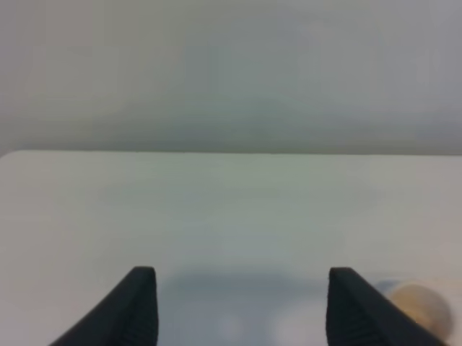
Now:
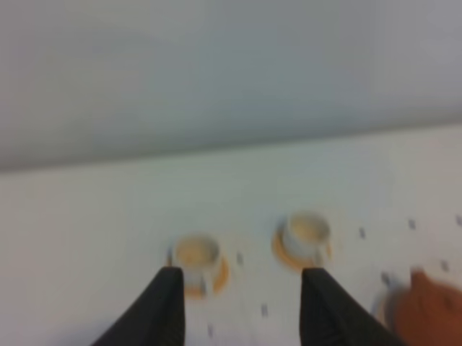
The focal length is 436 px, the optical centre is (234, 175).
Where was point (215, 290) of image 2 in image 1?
out of view
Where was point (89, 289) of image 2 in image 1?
[250, 325]
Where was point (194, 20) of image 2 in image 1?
out of view
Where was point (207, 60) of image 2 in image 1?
[427, 35]
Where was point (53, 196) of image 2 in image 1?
[213, 191]
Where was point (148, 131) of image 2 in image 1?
[325, 123]
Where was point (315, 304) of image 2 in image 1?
on the gripper
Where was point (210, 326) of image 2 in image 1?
out of view
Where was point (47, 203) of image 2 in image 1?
[205, 199]
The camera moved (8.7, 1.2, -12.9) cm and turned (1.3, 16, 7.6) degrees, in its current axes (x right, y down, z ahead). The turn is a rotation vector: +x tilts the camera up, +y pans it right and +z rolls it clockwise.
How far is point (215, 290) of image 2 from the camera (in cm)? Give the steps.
Match in image 1: out of view, so can't triangulate
Depth by eye ≈ 49.7 cm
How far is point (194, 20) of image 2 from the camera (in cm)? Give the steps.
Match in image 1: out of view, so can't triangulate
Depth by eye ≈ 59.6 cm
